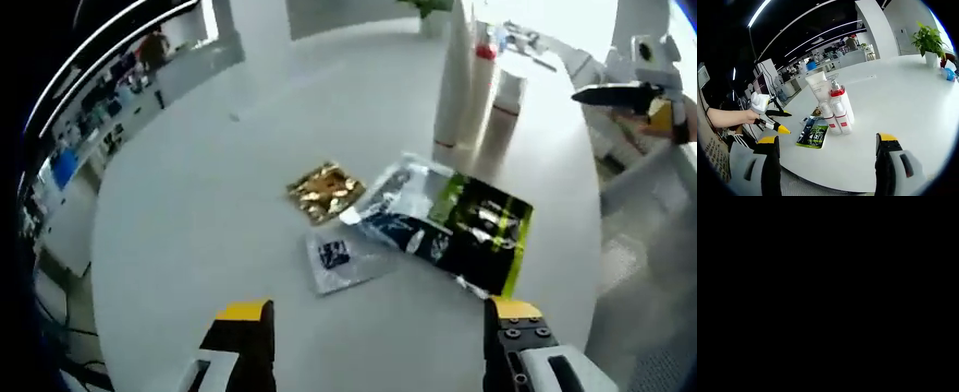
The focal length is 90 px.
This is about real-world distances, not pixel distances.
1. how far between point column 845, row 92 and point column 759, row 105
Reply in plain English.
Measured in 3D, the distance from point column 845, row 92 to point column 759, row 105 is 29.3 cm.
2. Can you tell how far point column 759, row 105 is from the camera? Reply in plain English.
The depth at point column 759, row 105 is 23.4 cm.
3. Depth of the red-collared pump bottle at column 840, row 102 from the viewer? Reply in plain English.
The camera is separated from the red-collared pump bottle at column 840, row 102 by 19.2 cm.
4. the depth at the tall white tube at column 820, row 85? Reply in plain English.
The camera's distance to the tall white tube at column 820, row 85 comes out to 23.6 cm.
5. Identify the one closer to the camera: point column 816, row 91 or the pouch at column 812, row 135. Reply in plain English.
Point column 816, row 91 and the pouch at column 812, row 135 differ in depth, and the closer of them is point column 816, row 91.
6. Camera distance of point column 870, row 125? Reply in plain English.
From where the picture was taken, point column 870, row 125 is about 22.8 cm away.
